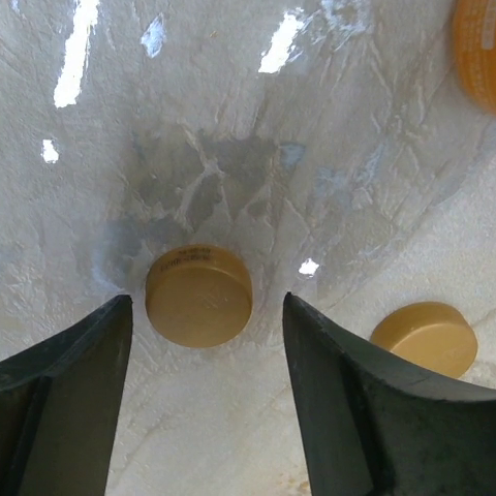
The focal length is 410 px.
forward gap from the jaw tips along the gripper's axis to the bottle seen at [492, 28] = 2.3 centimeters
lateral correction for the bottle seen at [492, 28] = right
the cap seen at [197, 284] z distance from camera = 14.3 centimeters
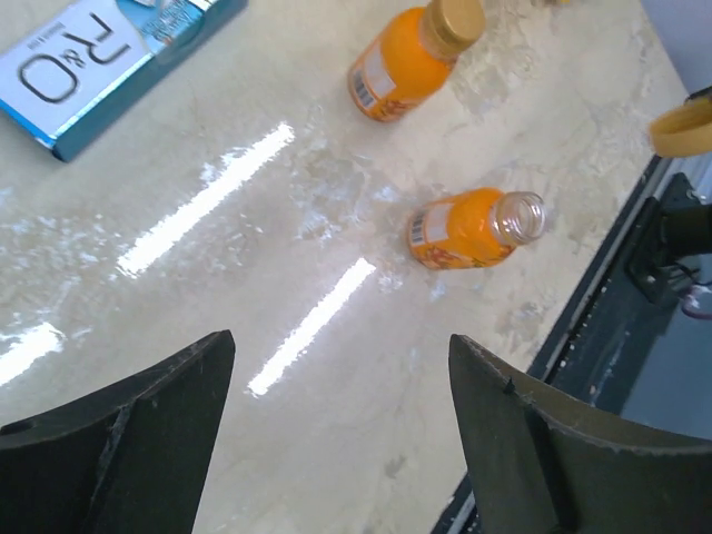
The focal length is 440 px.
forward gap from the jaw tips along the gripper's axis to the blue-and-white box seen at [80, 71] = 17.4 centimeters
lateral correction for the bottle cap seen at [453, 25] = right
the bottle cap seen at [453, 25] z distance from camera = 28.3 centimeters
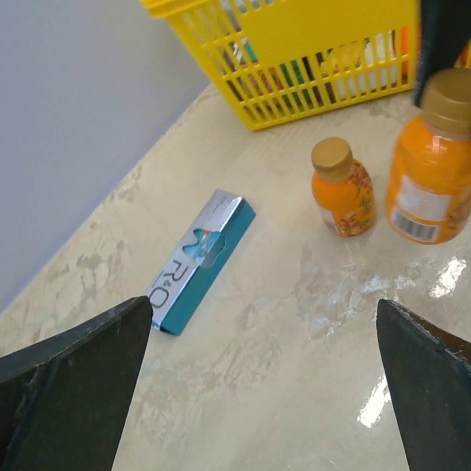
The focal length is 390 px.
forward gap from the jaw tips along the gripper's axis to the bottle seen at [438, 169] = 11.0 centimeters
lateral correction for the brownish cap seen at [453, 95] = right
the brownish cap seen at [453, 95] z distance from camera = 21.1 centimeters
